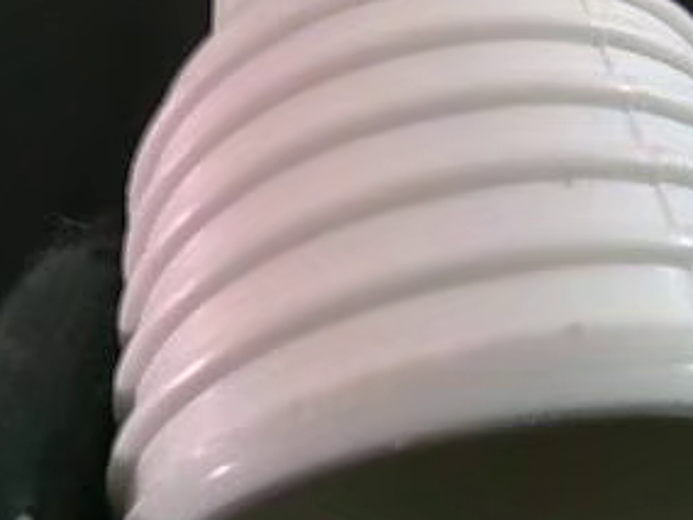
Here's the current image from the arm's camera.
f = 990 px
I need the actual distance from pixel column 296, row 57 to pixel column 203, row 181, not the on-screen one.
0.010 metres
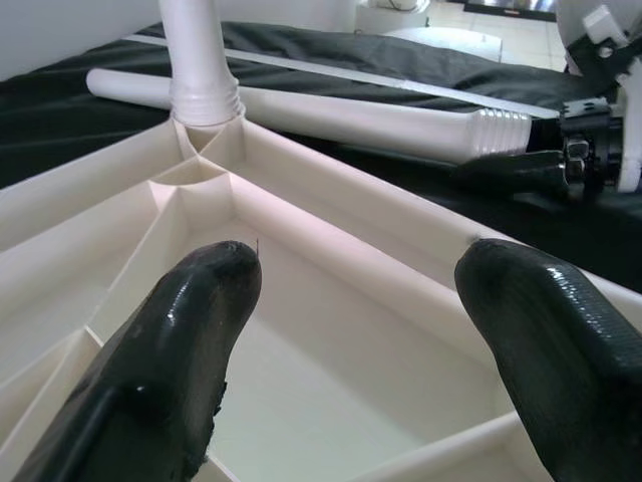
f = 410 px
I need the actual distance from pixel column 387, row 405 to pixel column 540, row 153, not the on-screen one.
0.190 metres
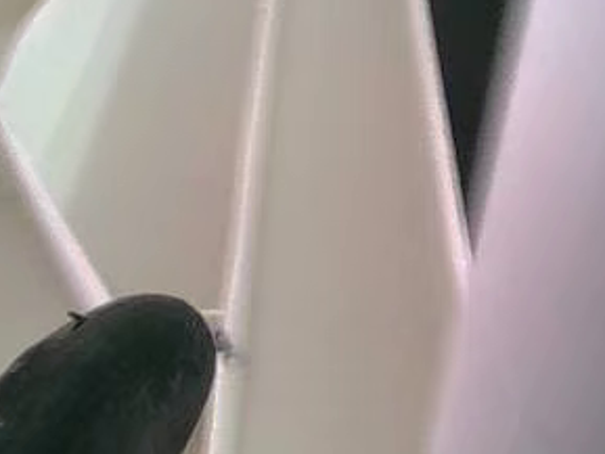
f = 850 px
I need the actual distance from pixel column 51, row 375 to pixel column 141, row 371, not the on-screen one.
0.009 metres
